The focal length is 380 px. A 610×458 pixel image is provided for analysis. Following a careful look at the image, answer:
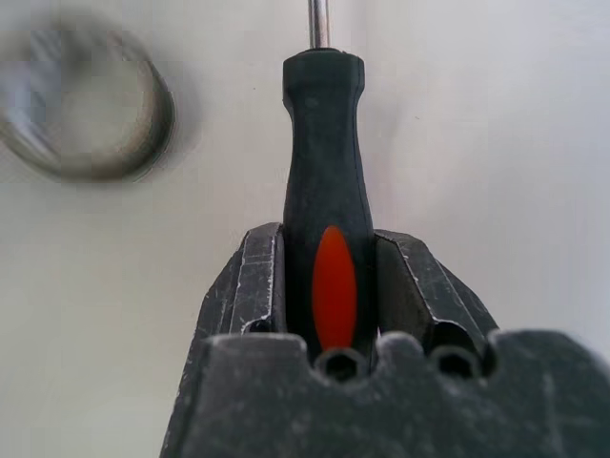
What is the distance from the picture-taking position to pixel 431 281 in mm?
70

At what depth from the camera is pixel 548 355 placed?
5.7 cm

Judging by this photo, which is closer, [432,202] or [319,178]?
[319,178]

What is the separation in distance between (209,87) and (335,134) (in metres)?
0.047

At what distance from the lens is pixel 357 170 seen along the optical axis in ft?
0.310

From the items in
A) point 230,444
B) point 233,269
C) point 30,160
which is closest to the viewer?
point 230,444

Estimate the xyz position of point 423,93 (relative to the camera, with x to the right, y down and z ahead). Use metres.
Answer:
(0.038, -0.042, 0.116)

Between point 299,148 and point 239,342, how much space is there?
52 mm

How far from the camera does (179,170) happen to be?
113 mm

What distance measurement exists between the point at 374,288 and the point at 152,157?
7.6 cm

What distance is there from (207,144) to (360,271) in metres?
0.060

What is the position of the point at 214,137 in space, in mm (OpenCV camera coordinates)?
(-25, -28, 113)

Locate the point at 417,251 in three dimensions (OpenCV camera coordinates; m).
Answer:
(0.025, 0.005, 0.081)

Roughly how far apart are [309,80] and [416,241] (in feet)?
0.152

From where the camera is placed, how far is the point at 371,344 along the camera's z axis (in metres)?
0.085

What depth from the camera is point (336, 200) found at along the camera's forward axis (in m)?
0.089

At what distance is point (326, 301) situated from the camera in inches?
3.23

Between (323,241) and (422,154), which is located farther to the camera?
(422,154)

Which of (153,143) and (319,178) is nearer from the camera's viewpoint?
(319,178)

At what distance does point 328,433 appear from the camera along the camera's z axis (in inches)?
1.96

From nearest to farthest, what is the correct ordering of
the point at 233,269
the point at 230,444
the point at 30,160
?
1. the point at 230,444
2. the point at 233,269
3. the point at 30,160

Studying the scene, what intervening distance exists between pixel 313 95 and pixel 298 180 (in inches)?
0.86

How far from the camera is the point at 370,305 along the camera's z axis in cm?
8.8
